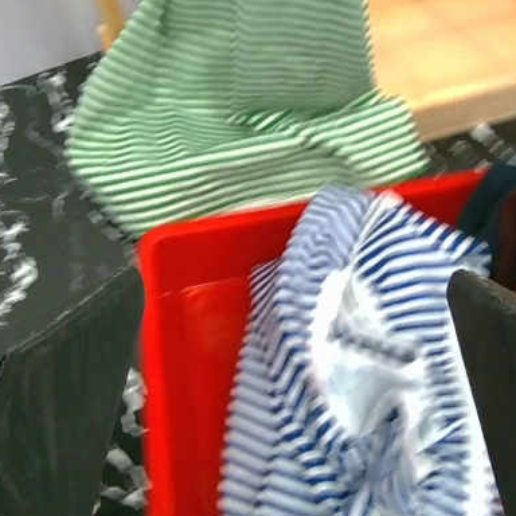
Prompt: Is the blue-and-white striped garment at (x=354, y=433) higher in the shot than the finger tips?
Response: No.

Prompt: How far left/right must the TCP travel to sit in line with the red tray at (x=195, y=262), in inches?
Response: 3.5 inches to the left.

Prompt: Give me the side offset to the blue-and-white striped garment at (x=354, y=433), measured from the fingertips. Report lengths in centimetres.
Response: 3.1 centimetres to the right.

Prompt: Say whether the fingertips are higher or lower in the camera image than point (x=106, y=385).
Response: Higher.

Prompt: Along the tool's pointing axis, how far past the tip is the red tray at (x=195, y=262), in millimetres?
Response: 165 millimetres.

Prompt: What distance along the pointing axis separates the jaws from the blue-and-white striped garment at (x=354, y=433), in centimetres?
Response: 2.7 centimetres.

